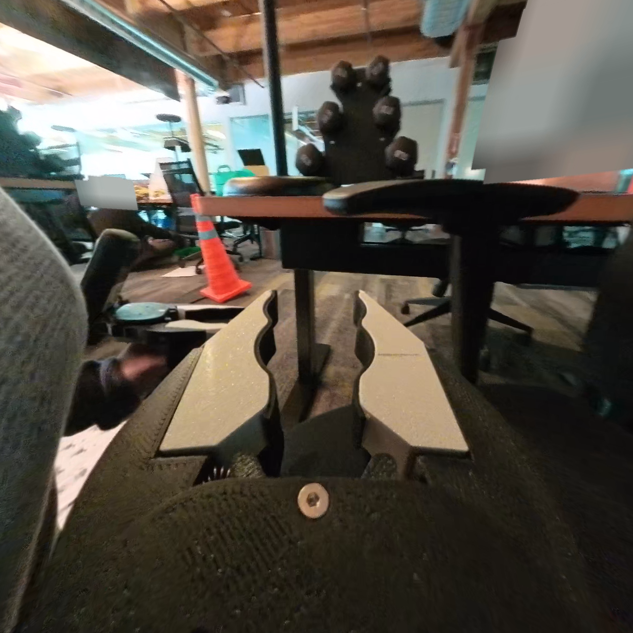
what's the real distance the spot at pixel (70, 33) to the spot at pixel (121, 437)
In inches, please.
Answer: 227in
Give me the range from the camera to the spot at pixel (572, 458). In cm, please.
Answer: 26cm
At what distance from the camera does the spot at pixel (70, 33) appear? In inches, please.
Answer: 132in
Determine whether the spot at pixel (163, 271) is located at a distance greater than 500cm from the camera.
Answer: no
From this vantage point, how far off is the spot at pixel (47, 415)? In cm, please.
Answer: 10cm
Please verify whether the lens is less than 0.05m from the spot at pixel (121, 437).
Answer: no
